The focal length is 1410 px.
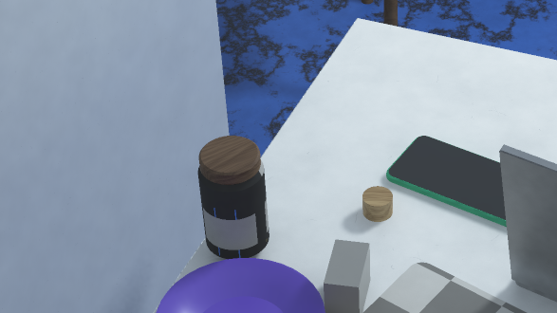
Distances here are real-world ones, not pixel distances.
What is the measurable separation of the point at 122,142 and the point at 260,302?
37.0 cm

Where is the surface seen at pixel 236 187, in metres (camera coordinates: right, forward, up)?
(-0.038, 1.291, -0.028)

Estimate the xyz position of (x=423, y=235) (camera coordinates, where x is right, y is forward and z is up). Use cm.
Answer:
(14.1, 136.6, -7.7)

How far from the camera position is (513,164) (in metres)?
1.160

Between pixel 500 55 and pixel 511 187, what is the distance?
1.384 feet

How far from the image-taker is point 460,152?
1445 millimetres

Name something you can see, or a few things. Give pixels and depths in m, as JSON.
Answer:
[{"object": "cylinder", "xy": [378, 204], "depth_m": 1.373}, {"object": "jar", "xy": [233, 197], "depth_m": 1.295}, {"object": "block", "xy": [346, 282], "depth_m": 1.255}, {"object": "phone", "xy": [452, 177], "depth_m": 1.415}]

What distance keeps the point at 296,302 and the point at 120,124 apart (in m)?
0.391

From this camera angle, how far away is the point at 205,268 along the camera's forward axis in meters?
1.318

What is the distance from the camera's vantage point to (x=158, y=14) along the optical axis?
63.42 inches

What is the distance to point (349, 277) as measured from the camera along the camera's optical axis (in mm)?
1259

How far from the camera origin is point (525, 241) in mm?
1240

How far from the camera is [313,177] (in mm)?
1439

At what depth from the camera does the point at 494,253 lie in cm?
134.1
